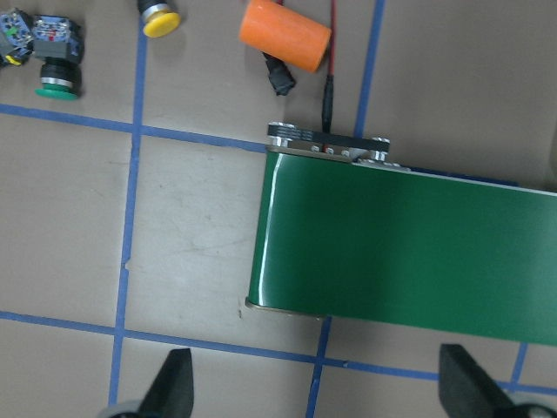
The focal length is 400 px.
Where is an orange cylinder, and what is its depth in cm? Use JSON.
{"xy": [273, 30], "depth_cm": 38.2}
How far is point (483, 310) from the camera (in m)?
0.40
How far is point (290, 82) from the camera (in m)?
0.42
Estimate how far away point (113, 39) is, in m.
0.42
